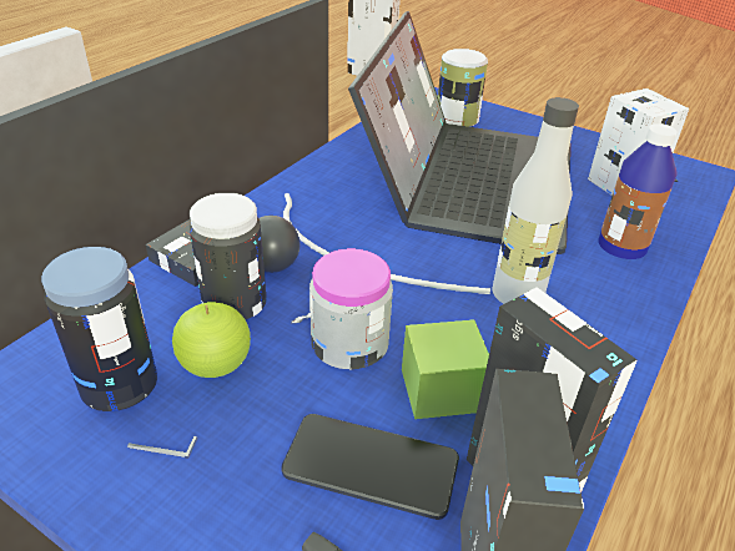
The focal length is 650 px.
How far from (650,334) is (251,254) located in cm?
43.7

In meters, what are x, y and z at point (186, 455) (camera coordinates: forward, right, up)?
(0.559, -0.157, -0.156)

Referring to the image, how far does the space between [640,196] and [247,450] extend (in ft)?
1.73

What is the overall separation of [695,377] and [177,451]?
4.792 feet

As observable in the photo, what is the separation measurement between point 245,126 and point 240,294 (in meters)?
0.61

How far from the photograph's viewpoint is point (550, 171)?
0.64m

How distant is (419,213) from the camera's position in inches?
33.75

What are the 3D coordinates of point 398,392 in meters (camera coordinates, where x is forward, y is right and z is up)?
(0.630, 0.030, -0.113)

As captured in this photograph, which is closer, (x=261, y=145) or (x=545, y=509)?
(x=545, y=509)

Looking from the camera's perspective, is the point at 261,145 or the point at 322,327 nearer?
the point at 322,327

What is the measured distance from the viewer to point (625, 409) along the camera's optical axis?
24.50 inches

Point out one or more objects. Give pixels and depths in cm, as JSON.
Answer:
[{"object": "box", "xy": [443, 368], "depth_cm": 57.1}, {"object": "hex key", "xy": [166, 451], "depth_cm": 56.2}, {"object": "bottle", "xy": [537, 207], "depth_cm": 65.1}]

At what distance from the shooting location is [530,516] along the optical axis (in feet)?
1.12

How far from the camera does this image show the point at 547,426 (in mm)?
374

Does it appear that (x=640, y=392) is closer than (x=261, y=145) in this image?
Yes

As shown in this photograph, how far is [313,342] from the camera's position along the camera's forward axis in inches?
25.63

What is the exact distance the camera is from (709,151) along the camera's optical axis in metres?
2.61

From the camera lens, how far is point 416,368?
1.906ft
